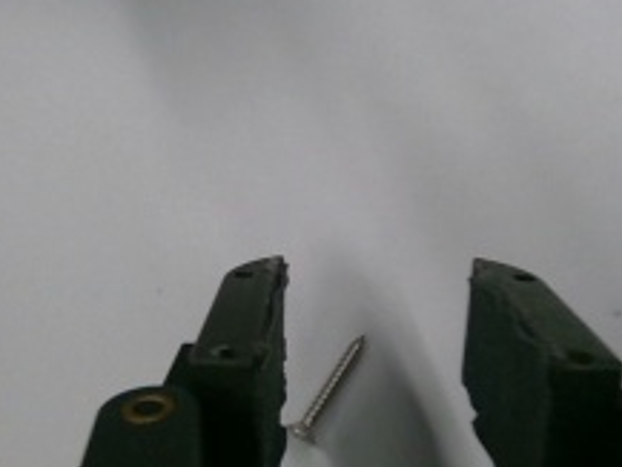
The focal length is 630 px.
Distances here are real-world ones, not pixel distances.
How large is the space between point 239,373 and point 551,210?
0.089 metres

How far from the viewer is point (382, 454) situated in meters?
0.118

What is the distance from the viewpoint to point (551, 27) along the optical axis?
15.4cm

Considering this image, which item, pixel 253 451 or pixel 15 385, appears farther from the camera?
pixel 15 385

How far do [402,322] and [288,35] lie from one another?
8.1cm

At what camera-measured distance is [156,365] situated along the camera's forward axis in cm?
13.1

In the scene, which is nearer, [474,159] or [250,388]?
[250,388]

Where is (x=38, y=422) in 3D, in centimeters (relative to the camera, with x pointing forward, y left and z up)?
(13.0, 5.7, -4.0)

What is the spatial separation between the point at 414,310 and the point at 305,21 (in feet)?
0.269

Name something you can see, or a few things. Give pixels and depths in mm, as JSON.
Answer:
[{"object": "small silver screw", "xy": [331, 391], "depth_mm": 123}]

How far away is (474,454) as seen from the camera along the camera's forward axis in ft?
0.382

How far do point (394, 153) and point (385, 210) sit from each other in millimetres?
15

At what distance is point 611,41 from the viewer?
0.491ft

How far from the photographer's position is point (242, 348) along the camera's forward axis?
0.076m

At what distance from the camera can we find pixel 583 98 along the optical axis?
0.145 metres

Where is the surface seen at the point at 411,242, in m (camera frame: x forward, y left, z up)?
(0.136, -0.022, -0.002)

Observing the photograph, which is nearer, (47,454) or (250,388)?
(250,388)

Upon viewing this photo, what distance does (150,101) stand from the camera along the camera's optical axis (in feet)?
0.522
